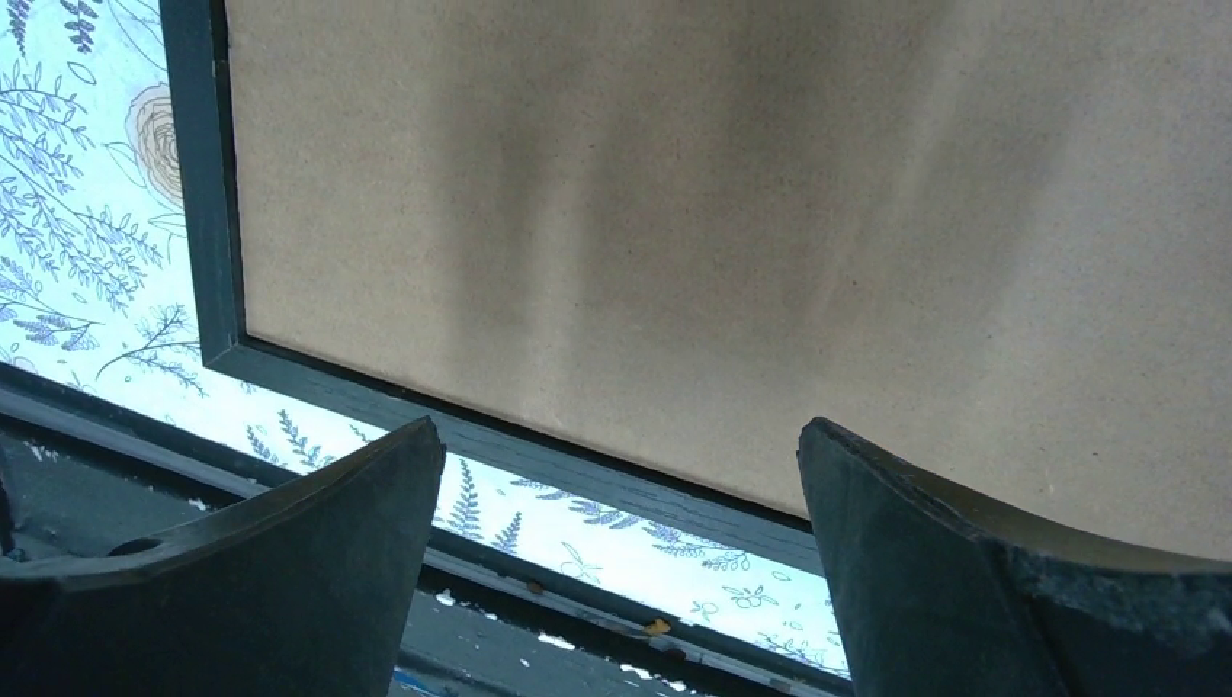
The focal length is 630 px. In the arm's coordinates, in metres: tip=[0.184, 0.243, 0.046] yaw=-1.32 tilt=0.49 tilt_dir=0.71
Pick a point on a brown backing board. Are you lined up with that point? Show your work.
Brown backing board: pixel (732, 218)
Going straight down, the gripper lands at: (646, 370)
Gap right in the picture: about 0.021 m
Gap up in the picture: about 0.045 m
Picture right, in the arm's axes = (cos(yaw), sin(yaw)) = (cos(-1.32), sin(-1.32)) = (0.248, -0.969)
Picture up, in the arm's axes = (-sin(yaw), cos(yaw)) = (0.969, 0.248)
Move = gap right * picture right + gap up * picture up = 0.021 * (0.248, -0.969) + 0.045 * (0.969, 0.248) = (0.049, -0.009) m
Goal = tip + move = (0.184, 0.243) + (0.049, -0.009) = (0.233, 0.234) m
Length of the move = sqrt(0.049^2 + (-0.009)^2) = 0.050 m
Lined up (within 0.02 m)? 0.050 >= 0.02, so no
